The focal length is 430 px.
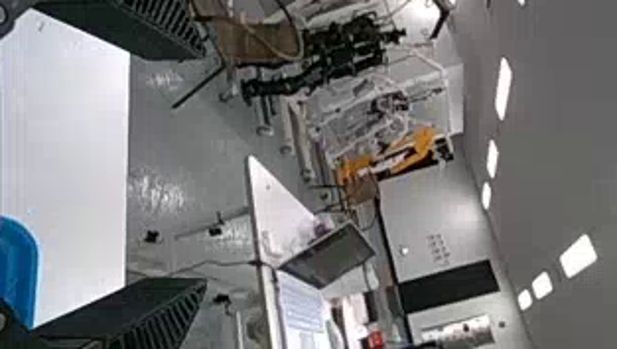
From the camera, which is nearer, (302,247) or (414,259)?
(302,247)

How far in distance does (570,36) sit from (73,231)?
4001mm

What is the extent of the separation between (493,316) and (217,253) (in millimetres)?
7495

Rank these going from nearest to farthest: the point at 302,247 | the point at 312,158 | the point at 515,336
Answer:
the point at 302,247, the point at 312,158, the point at 515,336

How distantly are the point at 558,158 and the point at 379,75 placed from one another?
2.228m

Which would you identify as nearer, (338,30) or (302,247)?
(302,247)

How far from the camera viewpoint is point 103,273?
49.4 cm

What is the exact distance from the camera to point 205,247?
242.9 centimetres

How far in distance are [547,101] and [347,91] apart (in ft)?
7.508

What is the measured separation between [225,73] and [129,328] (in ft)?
11.119

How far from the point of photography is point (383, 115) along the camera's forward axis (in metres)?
4.573

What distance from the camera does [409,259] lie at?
864.8 centimetres

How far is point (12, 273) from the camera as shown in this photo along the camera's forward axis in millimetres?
319

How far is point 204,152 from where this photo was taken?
268.0 cm

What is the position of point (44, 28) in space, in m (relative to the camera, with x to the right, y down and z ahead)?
(-0.298, -0.167, 0.517)

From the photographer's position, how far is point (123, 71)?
636 mm

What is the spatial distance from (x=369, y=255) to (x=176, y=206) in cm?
123.7

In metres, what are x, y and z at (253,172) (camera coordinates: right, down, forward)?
(-0.150, -0.006, 1.229)

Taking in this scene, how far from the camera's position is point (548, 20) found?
12.065ft

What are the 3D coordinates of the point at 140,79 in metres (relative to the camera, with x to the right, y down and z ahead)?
(-0.839, -0.481, 2.261)

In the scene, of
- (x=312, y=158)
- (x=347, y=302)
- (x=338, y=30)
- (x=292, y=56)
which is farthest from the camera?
(x=312, y=158)

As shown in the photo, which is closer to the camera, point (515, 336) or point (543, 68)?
point (543, 68)

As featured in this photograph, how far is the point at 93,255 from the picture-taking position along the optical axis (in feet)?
1.603
